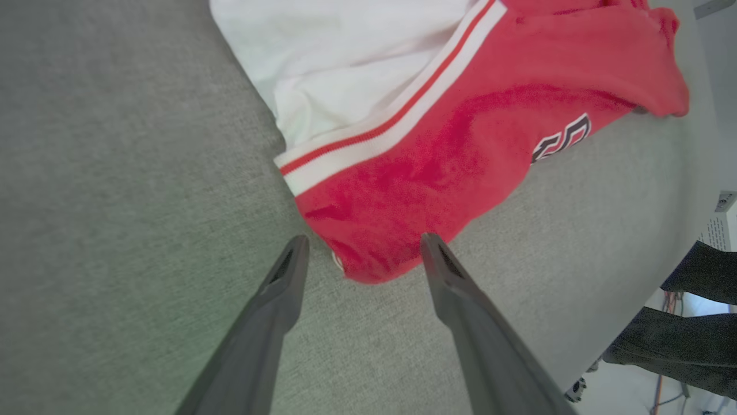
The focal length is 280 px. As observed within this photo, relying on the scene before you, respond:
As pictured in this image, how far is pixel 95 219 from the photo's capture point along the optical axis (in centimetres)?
12.9

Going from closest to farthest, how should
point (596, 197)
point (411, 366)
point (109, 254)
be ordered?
point (109, 254) → point (411, 366) → point (596, 197)

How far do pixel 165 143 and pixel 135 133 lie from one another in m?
0.015

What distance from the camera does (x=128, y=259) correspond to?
131 mm

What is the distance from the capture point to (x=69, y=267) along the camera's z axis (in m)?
0.123

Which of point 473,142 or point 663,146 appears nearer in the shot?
point 473,142

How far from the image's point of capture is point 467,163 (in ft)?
0.554

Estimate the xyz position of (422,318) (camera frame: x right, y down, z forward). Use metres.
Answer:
(0.038, 0.077, 0.180)

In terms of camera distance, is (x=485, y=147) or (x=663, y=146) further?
(x=663, y=146)

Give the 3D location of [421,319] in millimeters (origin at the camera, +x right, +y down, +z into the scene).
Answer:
(37, 77, 180)

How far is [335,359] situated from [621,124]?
362 millimetres

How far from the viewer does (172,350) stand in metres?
0.132

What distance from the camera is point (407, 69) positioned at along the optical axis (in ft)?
0.482

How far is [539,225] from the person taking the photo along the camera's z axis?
0.749 ft

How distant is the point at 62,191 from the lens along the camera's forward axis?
126mm

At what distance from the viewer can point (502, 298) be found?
0.208 m

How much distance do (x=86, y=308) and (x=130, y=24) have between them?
14.6 cm

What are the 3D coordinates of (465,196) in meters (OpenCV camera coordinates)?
(0.060, -0.001, 0.165)

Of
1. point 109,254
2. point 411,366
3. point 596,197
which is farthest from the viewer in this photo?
point 596,197

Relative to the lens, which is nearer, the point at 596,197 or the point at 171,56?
the point at 171,56

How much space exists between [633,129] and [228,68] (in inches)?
15.80

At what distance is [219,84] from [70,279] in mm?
118

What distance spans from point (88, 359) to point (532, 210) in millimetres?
289
